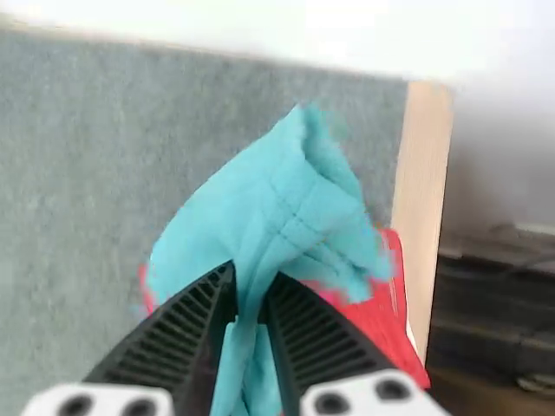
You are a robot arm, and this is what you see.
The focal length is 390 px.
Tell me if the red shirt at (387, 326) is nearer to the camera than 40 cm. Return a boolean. true
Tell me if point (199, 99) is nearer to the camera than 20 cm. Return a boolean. false
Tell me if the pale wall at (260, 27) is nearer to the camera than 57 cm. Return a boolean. true
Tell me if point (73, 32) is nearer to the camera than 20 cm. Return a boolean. false
